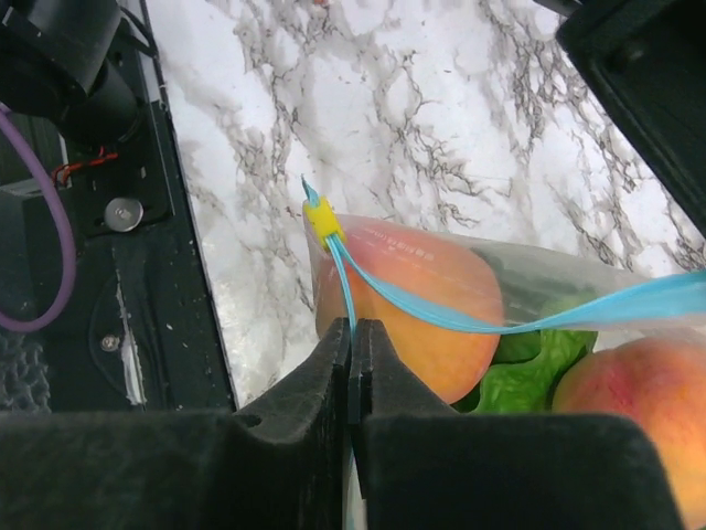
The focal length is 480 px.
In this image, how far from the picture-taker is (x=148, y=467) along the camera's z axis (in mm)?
32

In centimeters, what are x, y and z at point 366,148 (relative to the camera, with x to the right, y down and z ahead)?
(1.2, -9.8, 40.2)

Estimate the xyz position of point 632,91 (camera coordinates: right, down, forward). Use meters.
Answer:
(0.059, -0.036, 0.096)

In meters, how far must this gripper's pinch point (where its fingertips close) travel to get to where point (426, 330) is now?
0.02

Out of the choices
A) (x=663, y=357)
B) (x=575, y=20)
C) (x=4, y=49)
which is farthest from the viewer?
(x=4, y=49)

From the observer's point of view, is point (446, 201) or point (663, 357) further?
point (446, 201)

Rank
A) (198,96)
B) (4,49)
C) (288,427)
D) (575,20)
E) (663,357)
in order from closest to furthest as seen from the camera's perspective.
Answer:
(288,427), (575,20), (663,357), (4,49), (198,96)

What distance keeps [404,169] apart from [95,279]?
257 mm

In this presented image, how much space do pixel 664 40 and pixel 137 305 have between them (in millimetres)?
366

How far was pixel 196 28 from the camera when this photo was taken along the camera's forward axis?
43.8 centimetres

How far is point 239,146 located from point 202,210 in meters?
0.06

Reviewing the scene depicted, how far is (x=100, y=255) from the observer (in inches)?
14.95

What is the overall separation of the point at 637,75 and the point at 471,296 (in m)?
0.08

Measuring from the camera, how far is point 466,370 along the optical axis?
0.516 feet

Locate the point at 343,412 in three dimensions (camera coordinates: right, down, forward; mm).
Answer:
(-2, 30, 98)

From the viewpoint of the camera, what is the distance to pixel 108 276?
0.38m

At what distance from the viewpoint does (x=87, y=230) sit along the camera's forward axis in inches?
15.08

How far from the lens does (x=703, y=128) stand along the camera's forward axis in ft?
0.31

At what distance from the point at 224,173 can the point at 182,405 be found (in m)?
0.18

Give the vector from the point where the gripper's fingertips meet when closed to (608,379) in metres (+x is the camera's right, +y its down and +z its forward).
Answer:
(0.100, 0.026, 0.034)

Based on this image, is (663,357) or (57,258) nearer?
(663,357)

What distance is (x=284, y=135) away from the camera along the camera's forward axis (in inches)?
16.04

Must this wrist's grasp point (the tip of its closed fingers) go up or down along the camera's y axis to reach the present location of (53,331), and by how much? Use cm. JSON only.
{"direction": "down", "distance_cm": 3.0}

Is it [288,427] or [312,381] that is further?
[312,381]

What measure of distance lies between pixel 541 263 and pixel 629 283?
0.07m

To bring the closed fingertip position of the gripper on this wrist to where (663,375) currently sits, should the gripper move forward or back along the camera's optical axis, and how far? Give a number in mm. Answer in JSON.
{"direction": "forward", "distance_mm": 20}

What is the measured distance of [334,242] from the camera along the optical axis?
14.8 centimetres
